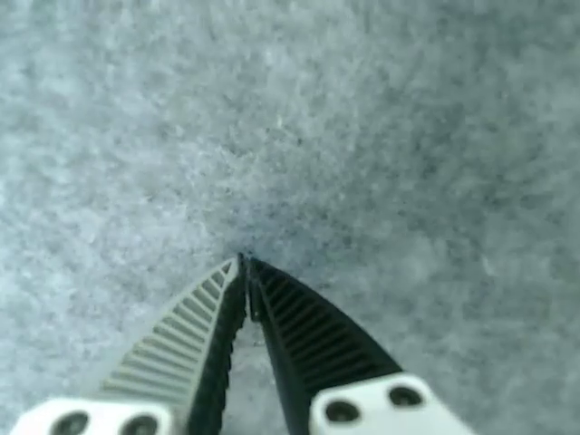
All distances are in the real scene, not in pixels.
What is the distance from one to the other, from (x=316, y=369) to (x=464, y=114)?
0.327 feet

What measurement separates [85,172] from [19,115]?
2.7cm

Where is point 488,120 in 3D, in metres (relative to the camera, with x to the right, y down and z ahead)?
(0.070, -0.032, 0.140)

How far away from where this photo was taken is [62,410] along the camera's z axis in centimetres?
7.1

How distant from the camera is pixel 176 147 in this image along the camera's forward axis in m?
0.14

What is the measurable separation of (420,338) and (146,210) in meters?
0.12

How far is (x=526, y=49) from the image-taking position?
131 millimetres

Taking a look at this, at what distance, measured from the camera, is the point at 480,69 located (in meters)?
0.13

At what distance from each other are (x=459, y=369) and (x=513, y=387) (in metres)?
0.03

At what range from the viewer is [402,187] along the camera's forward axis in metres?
0.15

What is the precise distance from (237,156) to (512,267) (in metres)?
0.11

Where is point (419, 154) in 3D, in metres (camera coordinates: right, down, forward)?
(0.048, -0.021, 0.144)

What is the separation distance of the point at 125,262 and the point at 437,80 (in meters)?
0.13

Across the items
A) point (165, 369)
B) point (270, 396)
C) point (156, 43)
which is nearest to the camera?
point (165, 369)

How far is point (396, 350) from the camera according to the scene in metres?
0.17

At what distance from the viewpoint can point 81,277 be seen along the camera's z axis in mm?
160

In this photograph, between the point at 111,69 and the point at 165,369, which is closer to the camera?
the point at 165,369

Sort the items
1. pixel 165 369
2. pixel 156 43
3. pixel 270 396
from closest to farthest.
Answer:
pixel 165 369
pixel 156 43
pixel 270 396

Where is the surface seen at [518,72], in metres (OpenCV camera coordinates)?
(0.077, -0.046, 0.134)

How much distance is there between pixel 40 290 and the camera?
162 millimetres

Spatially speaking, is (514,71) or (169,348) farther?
(514,71)

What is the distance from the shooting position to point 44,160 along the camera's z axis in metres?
0.14
